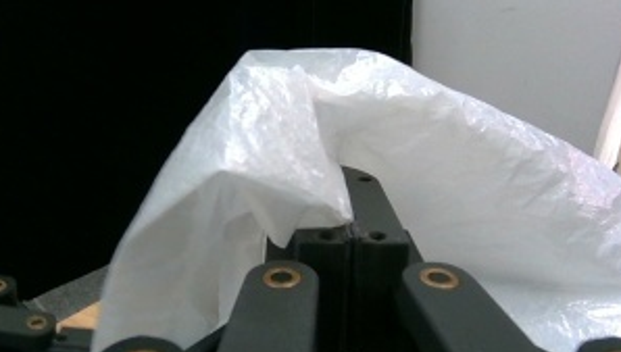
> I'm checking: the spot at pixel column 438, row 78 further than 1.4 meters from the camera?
yep
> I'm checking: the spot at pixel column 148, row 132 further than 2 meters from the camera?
nope
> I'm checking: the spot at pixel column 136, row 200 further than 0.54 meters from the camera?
yep
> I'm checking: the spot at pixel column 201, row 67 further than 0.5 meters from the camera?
yep
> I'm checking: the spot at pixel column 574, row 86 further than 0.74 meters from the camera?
yep
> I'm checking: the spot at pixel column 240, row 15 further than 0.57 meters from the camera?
yep
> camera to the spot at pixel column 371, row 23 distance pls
~1.49 meters
